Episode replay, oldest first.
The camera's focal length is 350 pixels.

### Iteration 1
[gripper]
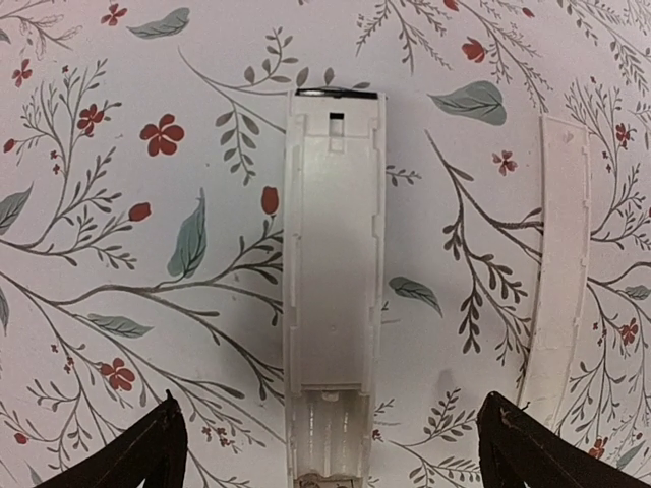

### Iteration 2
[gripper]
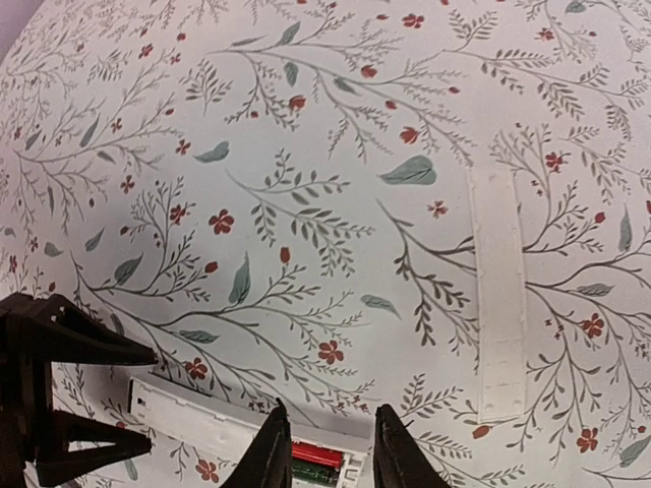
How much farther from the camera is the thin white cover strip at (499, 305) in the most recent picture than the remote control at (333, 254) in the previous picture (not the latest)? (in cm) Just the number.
8.1

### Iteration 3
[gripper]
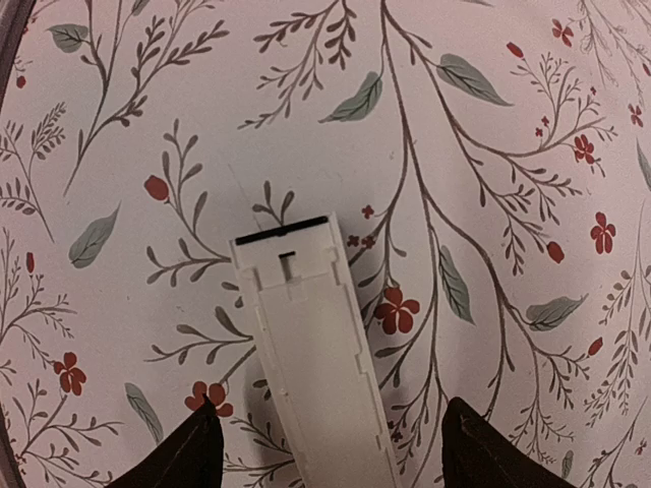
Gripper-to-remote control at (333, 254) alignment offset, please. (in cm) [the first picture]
right by 0.1, then up by 4.3
